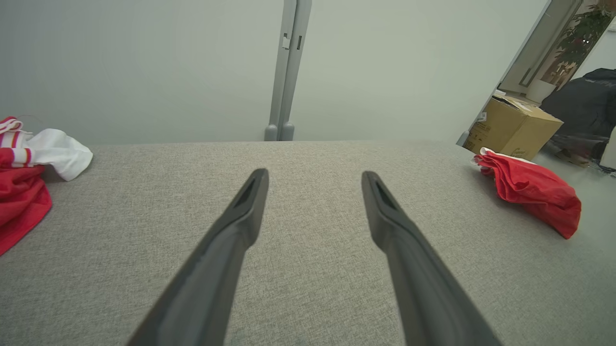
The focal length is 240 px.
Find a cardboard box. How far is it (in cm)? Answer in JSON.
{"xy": [514, 128], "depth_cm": 107.6}
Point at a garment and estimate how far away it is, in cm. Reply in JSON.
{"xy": [531, 188], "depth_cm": 39.0}
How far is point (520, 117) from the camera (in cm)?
104.3
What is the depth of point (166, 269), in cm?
19.6
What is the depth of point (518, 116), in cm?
105.3
